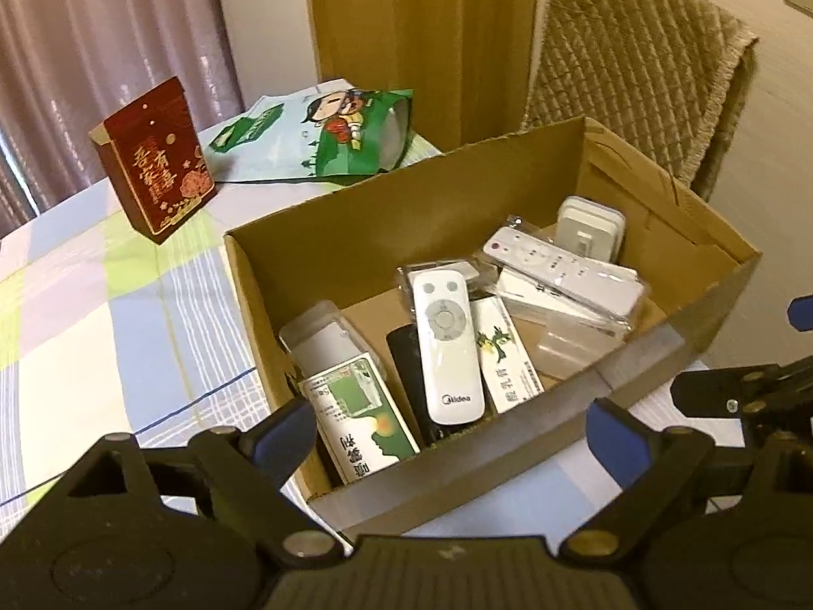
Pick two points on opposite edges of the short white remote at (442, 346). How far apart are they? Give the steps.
Physical size ≈ 4.1 cm
Edges: (420, 350), (475, 342)
Size in the image = √((475 − 420)² + (350 − 342)²) = 56 px
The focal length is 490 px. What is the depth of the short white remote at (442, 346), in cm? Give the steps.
Depth = focal length × physical size ÷ size in the image = 490 × 4.1 ÷ 56 = 35.9 cm
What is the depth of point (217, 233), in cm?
50.4
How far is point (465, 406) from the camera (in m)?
0.33
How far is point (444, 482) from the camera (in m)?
0.26
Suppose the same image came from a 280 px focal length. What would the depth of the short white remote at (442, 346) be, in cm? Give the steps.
Depth = focal length × physical size ÷ size in the image = 280 × 4.1 ÷ 56 = 20.5 cm
